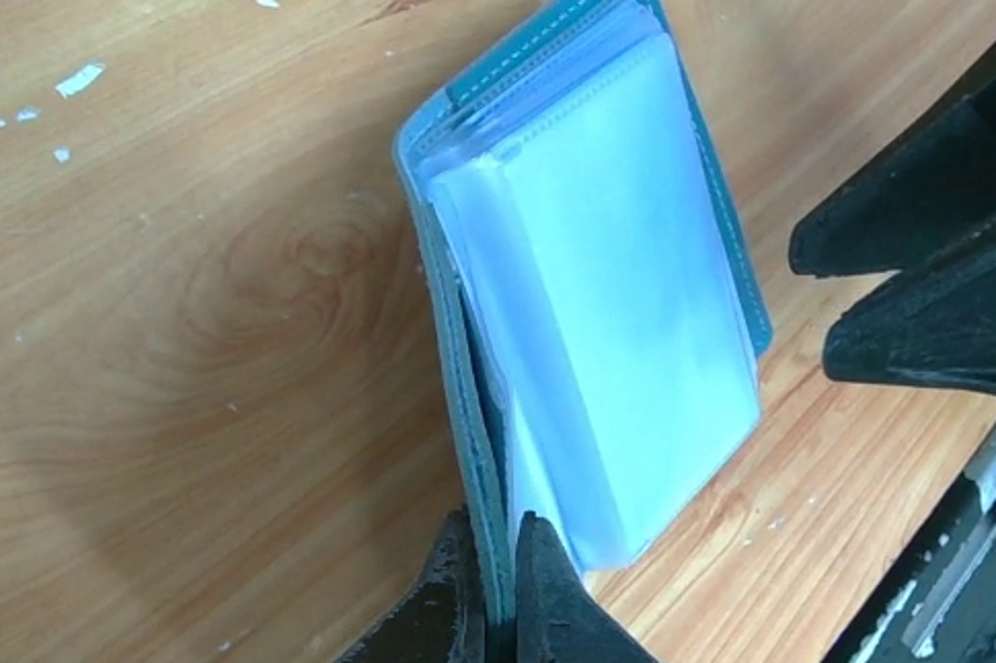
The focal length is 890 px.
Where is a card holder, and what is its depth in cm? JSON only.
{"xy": [596, 304], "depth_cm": 16.5}
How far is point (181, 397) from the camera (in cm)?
15.5
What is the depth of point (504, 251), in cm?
14.8
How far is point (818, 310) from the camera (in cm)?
25.2
